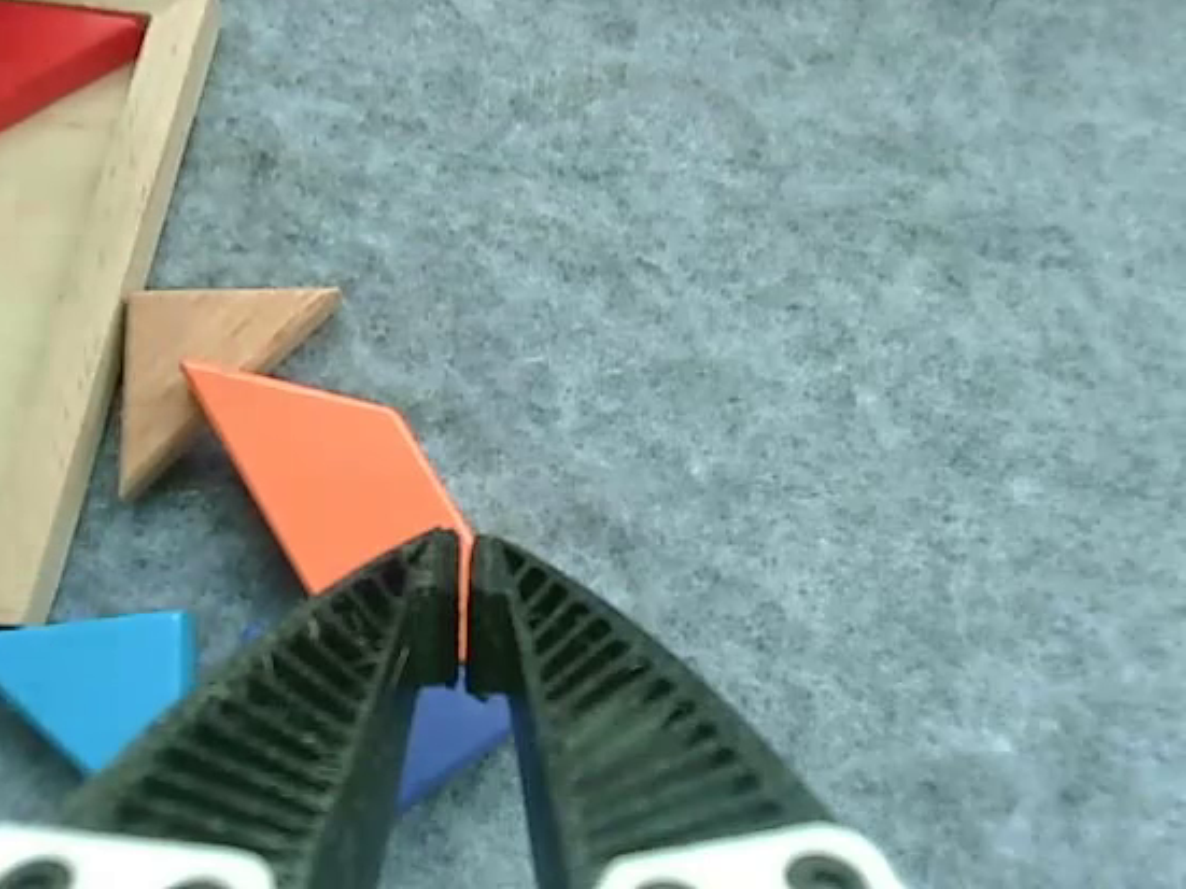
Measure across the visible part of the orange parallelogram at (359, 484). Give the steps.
Actual size: about 2.5 cm
Opposite edges: (277, 535), (421, 448)
Apparent size = sqrt((421 - 277)^2 + (535 - 448)^2) = 168 px
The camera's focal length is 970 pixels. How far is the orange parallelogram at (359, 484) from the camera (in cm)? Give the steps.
Distance = focal length * actual size / apparent size = 970 * 2.5 / 168 = 14.4 cm
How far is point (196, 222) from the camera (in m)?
0.18
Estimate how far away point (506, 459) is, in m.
0.17
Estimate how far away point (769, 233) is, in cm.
18.4
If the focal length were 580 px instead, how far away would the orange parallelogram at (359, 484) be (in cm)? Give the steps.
Distance = focal length * actual size / apparent size = 580 * 2.5 / 168 = 8.6 cm
